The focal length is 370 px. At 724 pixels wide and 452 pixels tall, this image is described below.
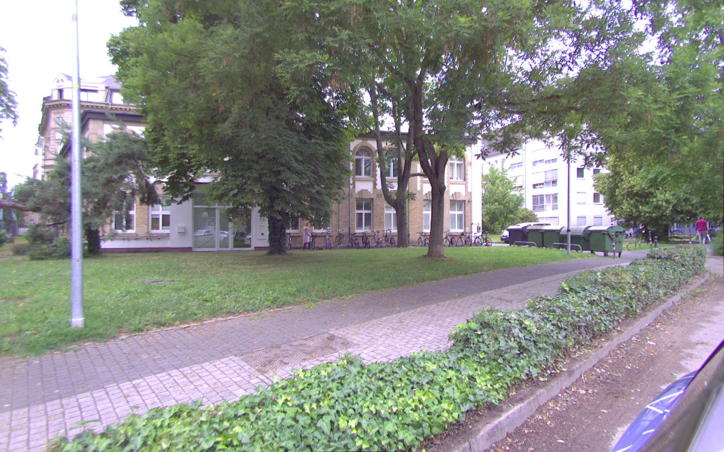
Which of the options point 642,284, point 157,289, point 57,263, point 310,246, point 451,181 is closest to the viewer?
point 642,284

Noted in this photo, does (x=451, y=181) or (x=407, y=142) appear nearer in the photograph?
(x=407, y=142)

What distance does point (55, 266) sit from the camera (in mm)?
12841

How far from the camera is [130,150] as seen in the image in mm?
15409

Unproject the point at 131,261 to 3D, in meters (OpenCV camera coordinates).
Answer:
(-8.64, 1.46, 14.32)

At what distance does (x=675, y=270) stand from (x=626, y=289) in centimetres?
330

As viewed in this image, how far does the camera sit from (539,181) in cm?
5213

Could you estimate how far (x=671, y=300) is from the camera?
6740 mm

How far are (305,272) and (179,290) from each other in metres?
3.21

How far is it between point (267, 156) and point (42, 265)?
379 inches

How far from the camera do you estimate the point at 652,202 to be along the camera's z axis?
3093 centimetres

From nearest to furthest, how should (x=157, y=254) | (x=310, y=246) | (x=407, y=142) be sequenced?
(x=407, y=142) → (x=157, y=254) → (x=310, y=246)

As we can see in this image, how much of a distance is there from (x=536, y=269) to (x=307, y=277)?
6.45m

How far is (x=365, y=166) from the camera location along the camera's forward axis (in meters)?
30.0

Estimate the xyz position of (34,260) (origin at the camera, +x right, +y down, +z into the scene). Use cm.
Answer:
(-1296, 151, 1504)

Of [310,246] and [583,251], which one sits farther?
[310,246]

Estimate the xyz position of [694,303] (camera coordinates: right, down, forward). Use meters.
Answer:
(6.40, 1.49, 7.11)

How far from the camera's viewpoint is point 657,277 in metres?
6.68

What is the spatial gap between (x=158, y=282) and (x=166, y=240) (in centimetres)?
1299

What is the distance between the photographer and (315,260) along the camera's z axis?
44.4 feet

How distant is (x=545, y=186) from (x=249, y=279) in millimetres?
51336

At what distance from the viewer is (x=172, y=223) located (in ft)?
67.8
